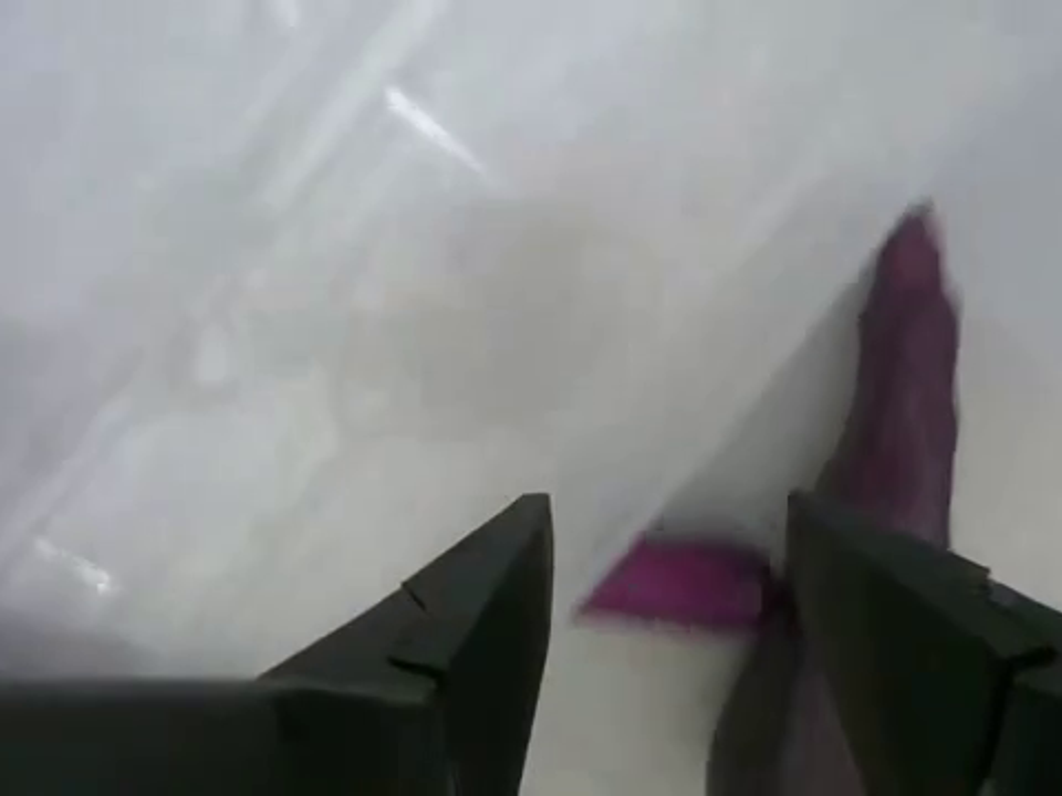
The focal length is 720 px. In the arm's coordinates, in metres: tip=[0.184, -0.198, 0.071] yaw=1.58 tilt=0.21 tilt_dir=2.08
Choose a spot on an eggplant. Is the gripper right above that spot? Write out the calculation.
Eggplant: pixel (899, 399)
Where the gripper would land: (583, 403)
Error right in the image: about 0.074 m
Error up in the image: about 0.004 m
Image right, in the arm's axes = (cos(yaw), sin(yaw)) = (cos(1.58), sin(1.58)) = (-0.009, 1.000)
Image up, in the arm's axes = (-sin(yaw), cos(yaw)) = (-1.000, -0.009)
Move = error right * image right + error up * image up = 0.074 * (-0.009, 1.000) + 0.004 * (-1.000, -0.009) = (-0.005, 0.074) m
Goal = tip + move = (0.184, -0.198) + (-0.005, 0.074) = (0.179, -0.124) m
Length of the move = sqrt((-0.005)^2 + 0.074^2) = 0.074 m
Lined up (within 0.02 m)? 0.074 >= 0.02, so no
